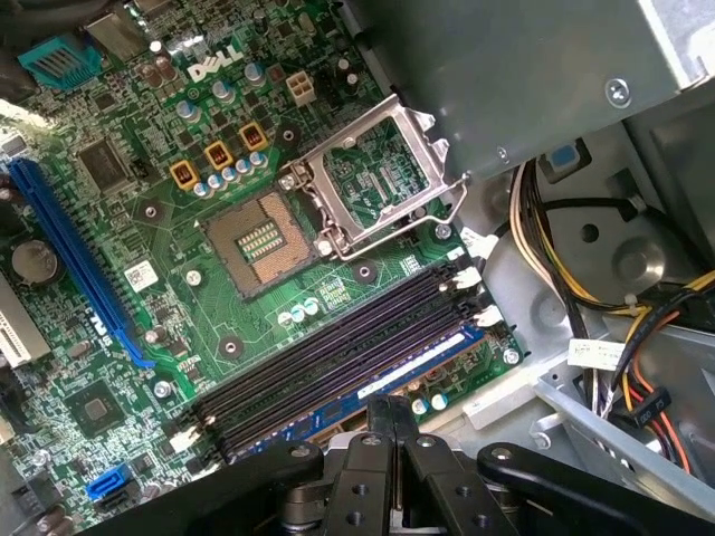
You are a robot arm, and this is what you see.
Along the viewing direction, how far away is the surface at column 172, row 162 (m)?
0.208
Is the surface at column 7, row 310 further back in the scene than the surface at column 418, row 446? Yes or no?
yes
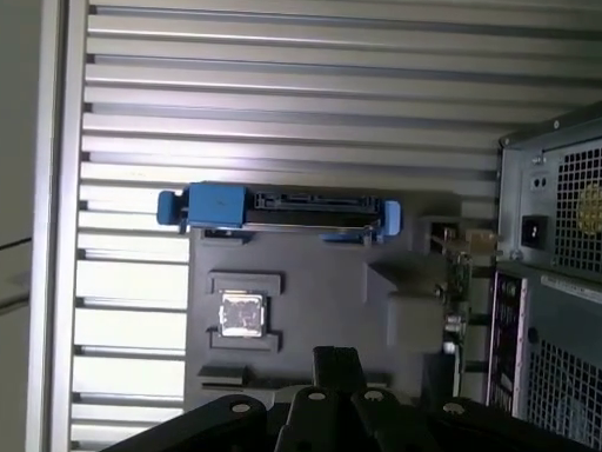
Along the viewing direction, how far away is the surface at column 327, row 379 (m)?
0.131
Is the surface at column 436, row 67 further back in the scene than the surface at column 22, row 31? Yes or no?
no
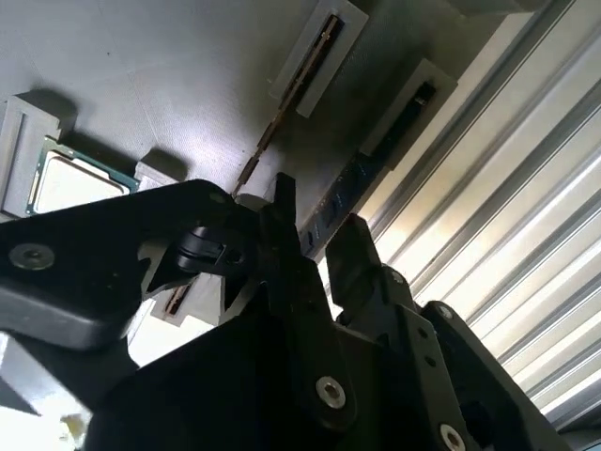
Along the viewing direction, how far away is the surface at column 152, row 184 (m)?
0.147
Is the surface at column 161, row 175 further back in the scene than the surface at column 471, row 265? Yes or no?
no
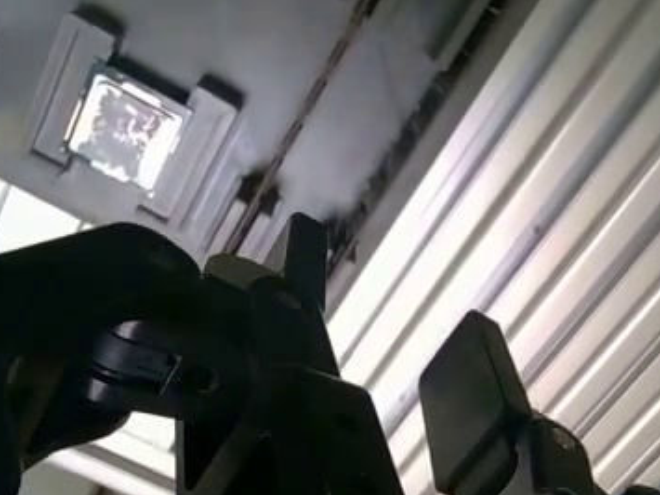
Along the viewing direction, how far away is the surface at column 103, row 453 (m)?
0.353
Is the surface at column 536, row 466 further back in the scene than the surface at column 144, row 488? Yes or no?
no
